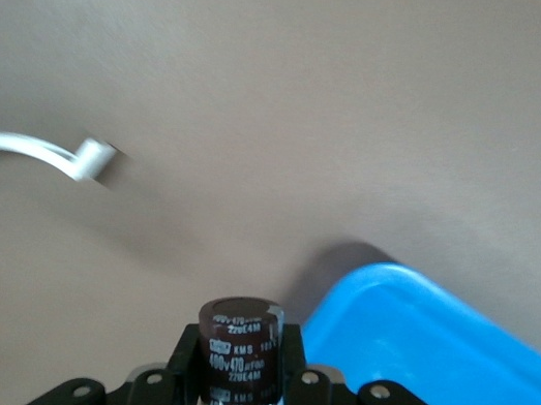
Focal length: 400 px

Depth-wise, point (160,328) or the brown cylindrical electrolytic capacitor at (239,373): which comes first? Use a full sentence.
Point (160,328) and the brown cylindrical electrolytic capacitor at (239,373) differ in depth, and the closer of them is the brown cylindrical electrolytic capacitor at (239,373).
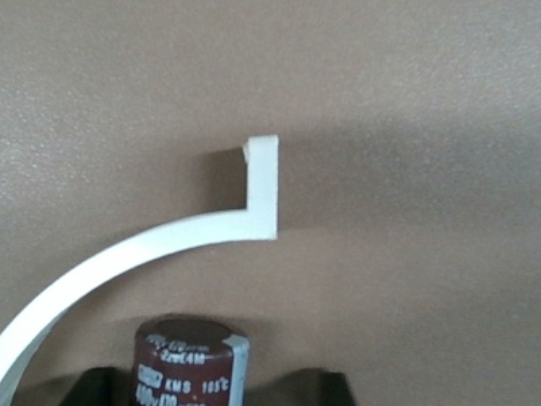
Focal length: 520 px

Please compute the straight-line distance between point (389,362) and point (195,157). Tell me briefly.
Point (389,362) and point (195,157) sit about 3.3 in from each other.
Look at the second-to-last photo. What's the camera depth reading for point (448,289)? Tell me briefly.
Point (448,289) appears at a camera distance of 10.9 in.
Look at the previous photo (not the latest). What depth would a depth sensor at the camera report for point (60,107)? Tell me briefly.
The camera is separated from point (60,107) by 9.7 in.
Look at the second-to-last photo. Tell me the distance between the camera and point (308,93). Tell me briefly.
The range from the camera to point (308,93) is 9.9 in.
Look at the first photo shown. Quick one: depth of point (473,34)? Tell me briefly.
Point (473,34) lies at roughly 9.8 in from the camera.
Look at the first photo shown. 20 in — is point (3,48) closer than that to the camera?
yes
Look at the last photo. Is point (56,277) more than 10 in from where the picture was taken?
no
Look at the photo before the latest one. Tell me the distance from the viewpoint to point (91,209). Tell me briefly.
From the lens, point (91,209) is about 10.1 in away.
